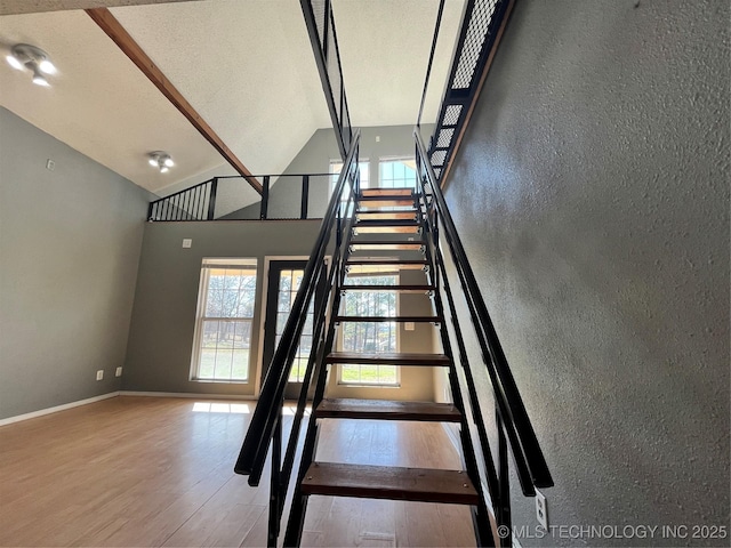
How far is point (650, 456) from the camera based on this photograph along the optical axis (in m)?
0.73

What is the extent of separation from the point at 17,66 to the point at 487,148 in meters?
4.11

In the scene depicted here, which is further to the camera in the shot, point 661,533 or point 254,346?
point 254,346

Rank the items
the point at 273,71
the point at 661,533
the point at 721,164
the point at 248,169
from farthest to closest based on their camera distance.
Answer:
the point at 248,169 > the point at 273,71 > the point at 661,533 > the point at 721,164

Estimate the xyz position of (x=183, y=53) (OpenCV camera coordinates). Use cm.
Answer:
(-200, -243, 344)

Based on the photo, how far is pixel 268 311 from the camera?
15.7ft

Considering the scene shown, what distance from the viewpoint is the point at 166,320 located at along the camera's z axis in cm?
476

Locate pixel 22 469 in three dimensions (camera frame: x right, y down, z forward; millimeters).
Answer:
(-2493, 1423, 2271)

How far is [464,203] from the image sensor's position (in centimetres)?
239

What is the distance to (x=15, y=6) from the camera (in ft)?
4.75

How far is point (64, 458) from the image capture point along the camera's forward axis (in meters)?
2.48

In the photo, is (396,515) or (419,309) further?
(419,309)

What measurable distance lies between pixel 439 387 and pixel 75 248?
4990 mm

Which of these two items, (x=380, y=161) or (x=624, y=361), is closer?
(x=624, y=361)

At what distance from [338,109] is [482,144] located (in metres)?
1.69

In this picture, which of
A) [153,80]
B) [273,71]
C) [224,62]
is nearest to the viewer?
[153,80]

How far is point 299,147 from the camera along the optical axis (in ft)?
22.1

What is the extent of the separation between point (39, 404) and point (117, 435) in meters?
1.40

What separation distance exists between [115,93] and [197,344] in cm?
332

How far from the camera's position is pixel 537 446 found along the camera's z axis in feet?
2.43

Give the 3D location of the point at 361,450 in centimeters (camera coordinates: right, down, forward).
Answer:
(-4, 155, 274)

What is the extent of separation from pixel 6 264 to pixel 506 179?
187 inches

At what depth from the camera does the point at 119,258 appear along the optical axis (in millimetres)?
4625
